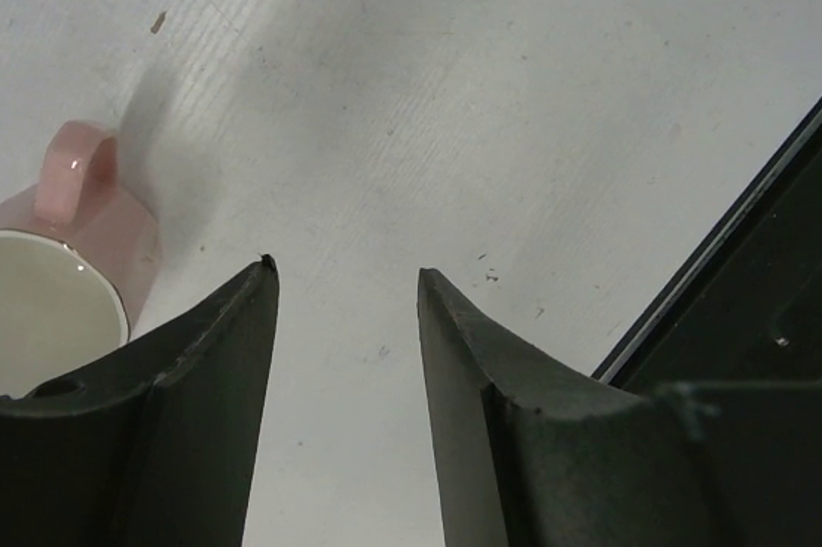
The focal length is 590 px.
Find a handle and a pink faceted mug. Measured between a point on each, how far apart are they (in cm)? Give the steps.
Handle: at (78, 168), depth ≈ 21.2 cm
Pink faceted mug: at (37, 287), depth ≈ 21.9 cm
Offset across the image ≈ 4.8 cm
Depth offset = 21.9 - 21.2 = 0.7 cm
Straight-line distance = √(offset across the image² + depth offset²) = √(4.8² + 0.7²) = 4.9 cm
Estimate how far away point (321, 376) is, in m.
0.372
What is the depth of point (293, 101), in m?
0.313
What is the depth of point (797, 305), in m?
0.396
